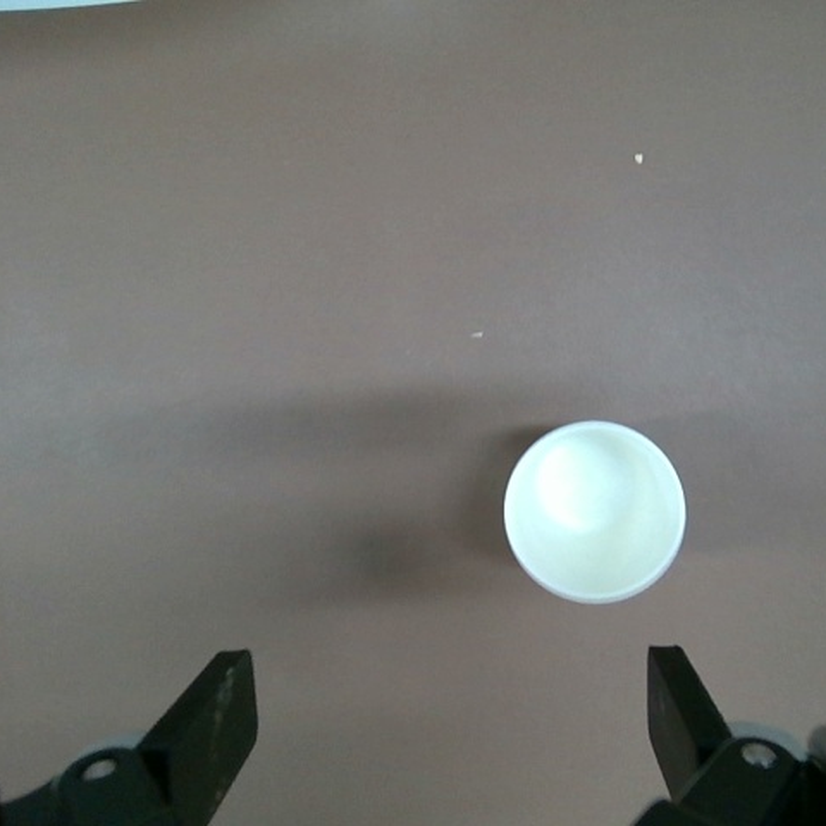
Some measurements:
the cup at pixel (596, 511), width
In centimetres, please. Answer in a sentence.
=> The estimated width of the cup at pixel (596, 511) is 8.7 centimetres.
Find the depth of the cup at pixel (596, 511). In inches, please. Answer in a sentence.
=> In camera coordinates, the cup at pixel (596, 511) has a depth of 13.6 inches.
